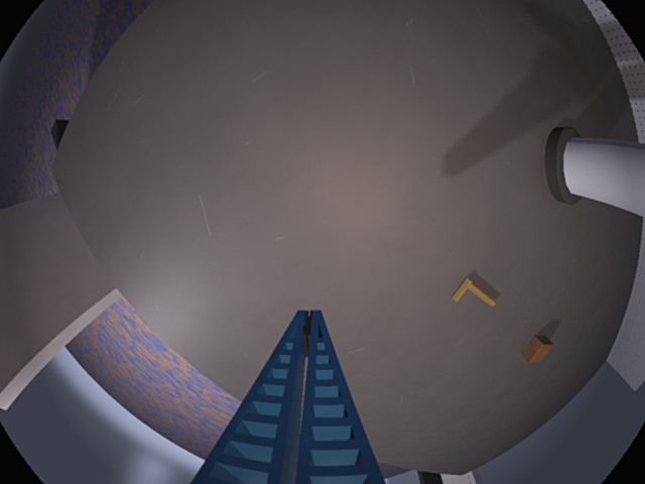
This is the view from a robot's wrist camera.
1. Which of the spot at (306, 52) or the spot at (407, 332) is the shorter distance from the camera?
spot at (306, 52)
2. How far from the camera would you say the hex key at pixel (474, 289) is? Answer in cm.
18.7
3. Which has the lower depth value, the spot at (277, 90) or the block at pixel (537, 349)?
spot at (277, 90)
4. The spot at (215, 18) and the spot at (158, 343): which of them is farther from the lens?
spot at (158, 343)
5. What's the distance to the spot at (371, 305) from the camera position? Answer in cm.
19.8
